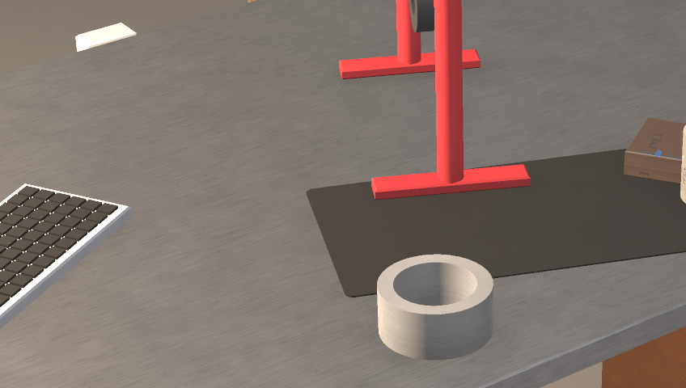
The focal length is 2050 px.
Can you estimate how wide the roll of tape at pixel (x=435, y=306) actually is? Tell me briefly. Answer: 0.10 m or so.
How far away does the roll of tape at pixel (x=435, y=306) sit from the point where this was shot? Tell me briefly. Answer: Estimated at 1.82 m.
